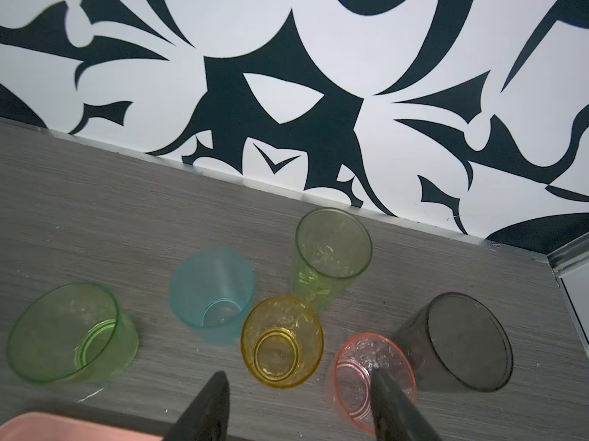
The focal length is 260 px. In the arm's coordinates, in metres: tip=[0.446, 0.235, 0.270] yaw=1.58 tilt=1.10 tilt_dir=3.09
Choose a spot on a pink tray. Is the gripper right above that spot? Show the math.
Pink tray: at (67, 439)
Going straight down, the gripper lands at: (274, 416)
Offset right in the picture ~ -0.207 m
Offset up in the picture ~ -0.019 m
Picture right, in the arm's axes = (cos(yaw), sin(yaw)) = (cos(1.58), sin(1.58)) = (-0.009, 1.000)
Picture up, in the arm's axes = (-sin(yaw), cos(yaw)) = (-1.000, -0.009)
Move = offset right * picture right + offset up * picture up = -0.207 * (-0.009, 1.000) + (-0.019) * (-1.000, -0.009) = (0.021, -0.207) m
Goal = tip + move = (0.446, 0.235) + (0.021, -0.207) = (0.467, 0.028) m
Distance to move = sqrt(0.021**2 + (-0.207)**2) = 0.208 m
Lined up (within 0.02 m)? 0.208 >= 0.02, so no
